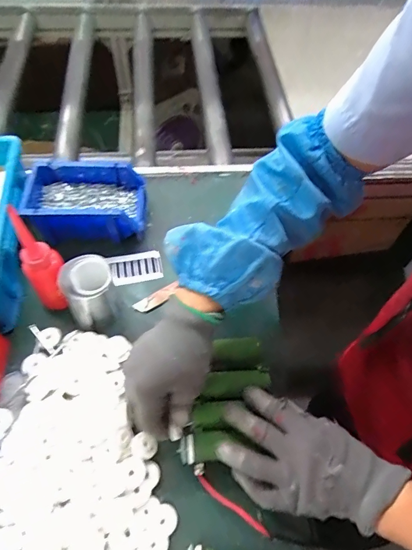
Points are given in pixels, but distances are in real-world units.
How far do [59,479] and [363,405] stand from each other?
0.49 metres

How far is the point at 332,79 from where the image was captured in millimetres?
1102

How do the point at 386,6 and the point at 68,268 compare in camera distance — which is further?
the point at 386,6

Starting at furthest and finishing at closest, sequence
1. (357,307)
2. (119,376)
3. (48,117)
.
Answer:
(48,117), (357,307), (119,376)

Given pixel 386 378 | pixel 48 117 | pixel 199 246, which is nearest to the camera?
pixel 199 246

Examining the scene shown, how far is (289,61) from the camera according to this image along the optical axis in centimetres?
103.5

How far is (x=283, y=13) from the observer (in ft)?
3.36

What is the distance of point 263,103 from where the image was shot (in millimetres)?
1905

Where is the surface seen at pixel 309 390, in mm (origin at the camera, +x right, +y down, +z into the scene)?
(322, 358, 1150)

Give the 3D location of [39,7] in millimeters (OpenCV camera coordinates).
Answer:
(-415, -669, 922)

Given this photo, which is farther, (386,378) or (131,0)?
(131,0)

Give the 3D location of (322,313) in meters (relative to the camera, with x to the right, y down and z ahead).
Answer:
(0.468, 0.156, 1.486)

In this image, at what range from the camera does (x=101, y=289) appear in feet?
1.39

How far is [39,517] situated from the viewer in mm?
341

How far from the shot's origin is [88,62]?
95.6 cm

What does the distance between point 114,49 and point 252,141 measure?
3.159 feet

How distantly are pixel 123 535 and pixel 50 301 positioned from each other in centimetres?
27.1

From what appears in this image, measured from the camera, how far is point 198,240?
1.135 ft

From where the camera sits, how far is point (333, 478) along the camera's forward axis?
0.33m

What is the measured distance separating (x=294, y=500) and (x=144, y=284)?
313mm

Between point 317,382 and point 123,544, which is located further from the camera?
point 317,382

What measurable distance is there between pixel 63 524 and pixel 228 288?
26.6 centimetres

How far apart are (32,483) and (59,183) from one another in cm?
39.5
